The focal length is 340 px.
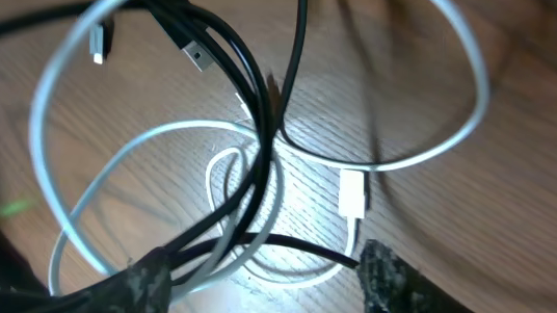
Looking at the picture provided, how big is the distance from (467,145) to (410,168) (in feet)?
0.088

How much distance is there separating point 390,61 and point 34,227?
1.191ft

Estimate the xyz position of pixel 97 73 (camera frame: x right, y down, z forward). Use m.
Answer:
(-0.134, -0.062, 0.240)

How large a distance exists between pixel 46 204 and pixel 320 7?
30.6 centimetres

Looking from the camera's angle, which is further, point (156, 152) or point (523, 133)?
point (156, 152)

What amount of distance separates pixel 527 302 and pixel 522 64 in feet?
0.367

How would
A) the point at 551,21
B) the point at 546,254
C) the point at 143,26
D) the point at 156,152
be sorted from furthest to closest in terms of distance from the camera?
the point at 156,152 > the point at 143,26 > the point at 546,254 > the point at 551,21

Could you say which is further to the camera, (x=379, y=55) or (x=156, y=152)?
(x=156, y=152)

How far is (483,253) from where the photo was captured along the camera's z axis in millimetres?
170

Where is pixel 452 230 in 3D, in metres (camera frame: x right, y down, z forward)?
(0.087, 0.037, 0.173)

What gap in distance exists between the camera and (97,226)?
11.22 inches

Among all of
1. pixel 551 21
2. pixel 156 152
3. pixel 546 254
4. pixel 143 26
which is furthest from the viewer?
pixel 156 152

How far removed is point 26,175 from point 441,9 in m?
0.363

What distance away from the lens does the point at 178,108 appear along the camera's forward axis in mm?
220

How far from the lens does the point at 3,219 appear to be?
1.144 feet

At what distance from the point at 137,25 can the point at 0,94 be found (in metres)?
0.185

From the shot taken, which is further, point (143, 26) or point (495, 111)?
point (143, 26)

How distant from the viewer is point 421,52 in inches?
6.27

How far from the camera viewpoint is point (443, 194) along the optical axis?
171 mm

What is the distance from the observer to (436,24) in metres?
0.154

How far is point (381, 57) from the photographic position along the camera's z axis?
166mm

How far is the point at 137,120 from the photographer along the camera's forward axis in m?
0.236

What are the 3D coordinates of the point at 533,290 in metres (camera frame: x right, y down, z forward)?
(0.121, 0.064, 0.166)
